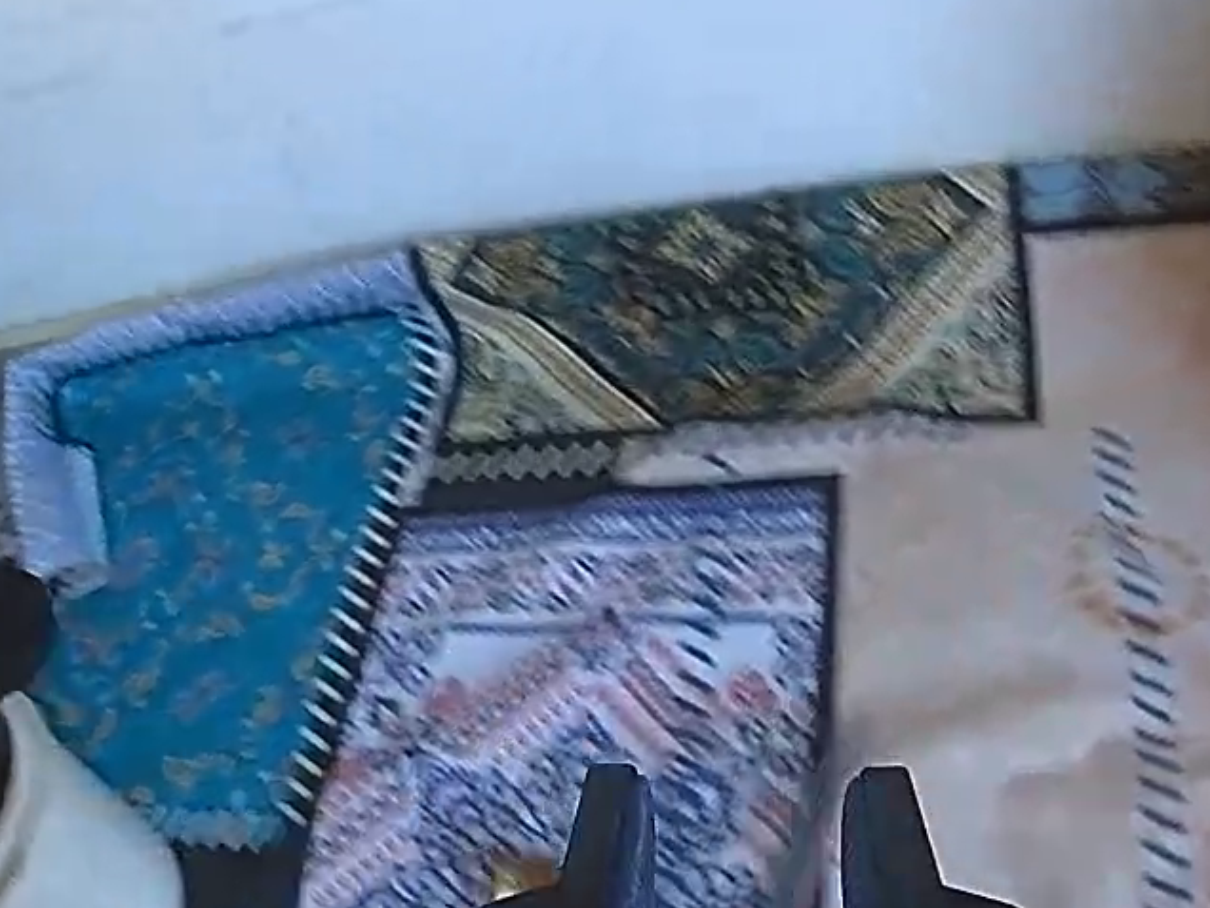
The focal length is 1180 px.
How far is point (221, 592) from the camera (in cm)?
44.8
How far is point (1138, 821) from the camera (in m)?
0.324
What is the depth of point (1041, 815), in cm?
33.1
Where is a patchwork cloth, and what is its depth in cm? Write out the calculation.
Pixel: (822, 303)
Edge pixels: (460, 343), (1021, 291)
Span in the image = sqrt((1021 - 460)^2 + (343 - 291)^2) = 563 px
Real span: about 23.7 cm
Depth = focal length * real span / span in the image = 1180 * 23.7 / 563 = 49.7 cm
